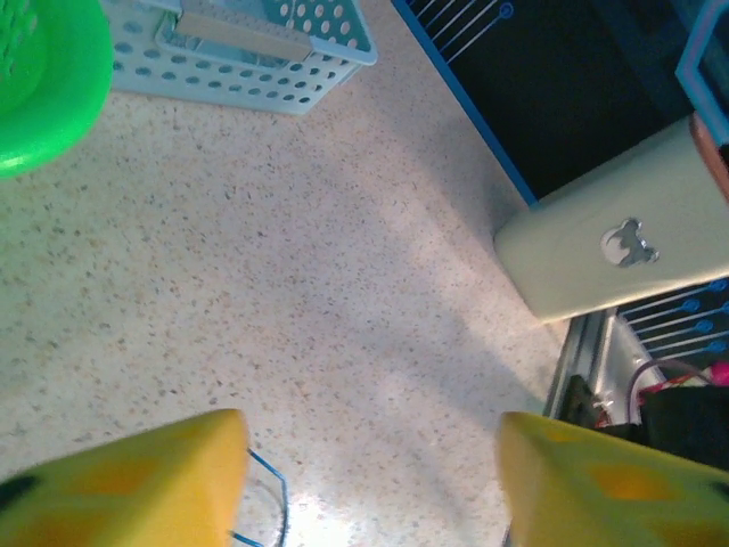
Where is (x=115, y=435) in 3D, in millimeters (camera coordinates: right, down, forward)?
(-112, 73, 198)

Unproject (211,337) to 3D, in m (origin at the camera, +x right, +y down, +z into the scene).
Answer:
(-0.084, 0.036, 0.244)

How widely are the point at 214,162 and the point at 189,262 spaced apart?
7.6 centimetres

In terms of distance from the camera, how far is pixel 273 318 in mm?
274

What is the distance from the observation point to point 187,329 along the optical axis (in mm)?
236

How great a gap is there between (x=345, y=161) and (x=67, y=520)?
342 mm

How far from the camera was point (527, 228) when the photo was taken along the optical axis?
464 millimetres

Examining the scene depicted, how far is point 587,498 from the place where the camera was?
6.0 cm

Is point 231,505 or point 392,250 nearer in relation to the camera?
point 231,505

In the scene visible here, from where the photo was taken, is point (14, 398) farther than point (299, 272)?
No

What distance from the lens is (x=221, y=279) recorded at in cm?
26.1

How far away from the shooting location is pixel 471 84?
61.0 centimetres

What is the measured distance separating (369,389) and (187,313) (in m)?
0.130

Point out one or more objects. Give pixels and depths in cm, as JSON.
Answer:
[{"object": "beige box", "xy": [615, 239], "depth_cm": 40.8}]

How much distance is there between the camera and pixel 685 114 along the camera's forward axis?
50.7 centimetres

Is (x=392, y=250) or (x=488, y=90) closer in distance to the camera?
(x=392, y=250)

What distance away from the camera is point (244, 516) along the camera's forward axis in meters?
0.220

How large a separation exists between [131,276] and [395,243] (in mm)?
212
